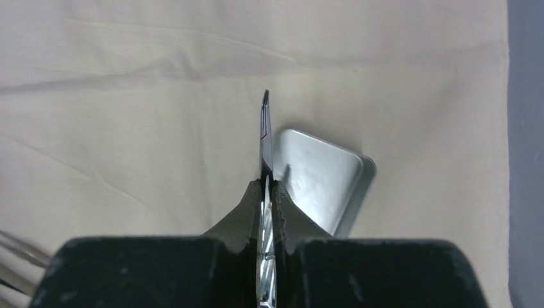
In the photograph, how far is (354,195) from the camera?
0.25 metres

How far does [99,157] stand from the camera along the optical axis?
0.23 metres

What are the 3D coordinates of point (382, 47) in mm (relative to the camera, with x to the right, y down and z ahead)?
(95, -91, 235)

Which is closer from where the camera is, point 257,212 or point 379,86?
point 257,212

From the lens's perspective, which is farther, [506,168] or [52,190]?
[506,168]

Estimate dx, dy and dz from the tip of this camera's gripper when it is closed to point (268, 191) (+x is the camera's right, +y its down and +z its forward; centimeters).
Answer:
(0.1, -0.1, -2.6)

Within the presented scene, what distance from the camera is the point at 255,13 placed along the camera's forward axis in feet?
0.74

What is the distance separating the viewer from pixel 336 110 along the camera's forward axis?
24.0 cm

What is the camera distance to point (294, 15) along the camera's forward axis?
0.746 ft

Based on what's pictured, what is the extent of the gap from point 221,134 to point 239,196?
0.06 m

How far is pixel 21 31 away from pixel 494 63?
1.299 feet

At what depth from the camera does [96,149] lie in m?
0.23

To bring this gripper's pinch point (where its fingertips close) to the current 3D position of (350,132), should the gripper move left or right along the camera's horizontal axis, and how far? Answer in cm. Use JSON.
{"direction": "right", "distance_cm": 7.2}

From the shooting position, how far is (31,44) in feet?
0.72

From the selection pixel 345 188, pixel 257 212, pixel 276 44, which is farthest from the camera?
pixel 345 188

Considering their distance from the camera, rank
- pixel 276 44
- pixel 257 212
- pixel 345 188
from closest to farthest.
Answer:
1. pixel 257 212
2. pixel 276 44
3. pixel 345 188

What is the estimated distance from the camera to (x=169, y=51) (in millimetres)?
226

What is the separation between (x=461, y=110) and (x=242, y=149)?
0.20m

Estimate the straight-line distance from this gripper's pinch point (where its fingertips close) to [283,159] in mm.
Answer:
95

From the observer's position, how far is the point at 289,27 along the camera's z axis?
228 millimetres

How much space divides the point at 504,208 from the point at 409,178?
0.329ft

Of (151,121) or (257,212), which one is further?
(151,121)

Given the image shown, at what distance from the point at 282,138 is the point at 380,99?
0.301 ft

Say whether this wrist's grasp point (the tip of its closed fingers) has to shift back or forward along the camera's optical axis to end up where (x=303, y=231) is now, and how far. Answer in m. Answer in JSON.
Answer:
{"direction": "back", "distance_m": 0.069}

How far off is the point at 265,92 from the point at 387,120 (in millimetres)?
110

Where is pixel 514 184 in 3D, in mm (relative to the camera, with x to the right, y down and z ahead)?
(230, 28, 260)

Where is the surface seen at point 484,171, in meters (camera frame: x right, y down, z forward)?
(0.198, 0.015, 0.254)
